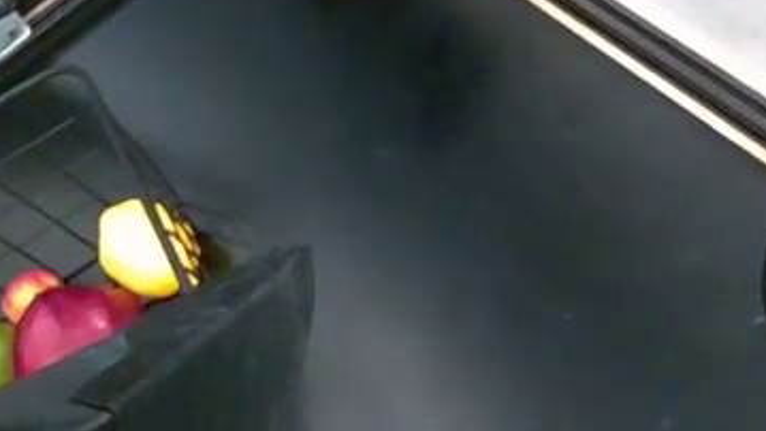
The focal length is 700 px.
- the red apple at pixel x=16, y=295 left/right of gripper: left
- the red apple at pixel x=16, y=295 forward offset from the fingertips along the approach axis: 268 mm
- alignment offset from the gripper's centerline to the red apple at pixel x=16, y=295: 300 mm to the left, 176 mm down
